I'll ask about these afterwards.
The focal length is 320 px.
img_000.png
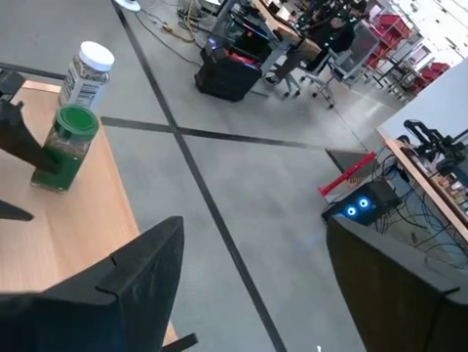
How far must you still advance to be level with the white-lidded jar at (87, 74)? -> Around 13.9 inches to go.
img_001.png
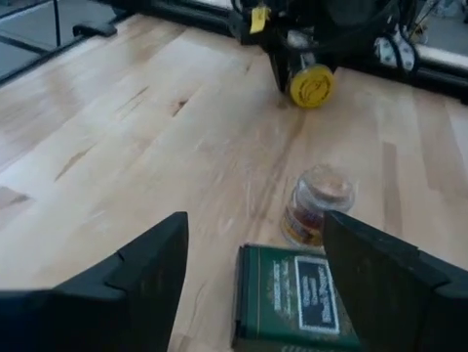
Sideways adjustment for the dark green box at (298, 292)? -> Just about 1.2 inches to the right.
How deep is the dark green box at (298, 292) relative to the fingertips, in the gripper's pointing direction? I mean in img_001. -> Approx. 1.9 inches.
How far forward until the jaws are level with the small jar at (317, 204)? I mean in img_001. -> Close to 3.6 inches.
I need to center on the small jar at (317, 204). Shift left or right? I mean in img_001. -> Right, that's it.
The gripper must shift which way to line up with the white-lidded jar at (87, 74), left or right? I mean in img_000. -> Going by the photo, left.
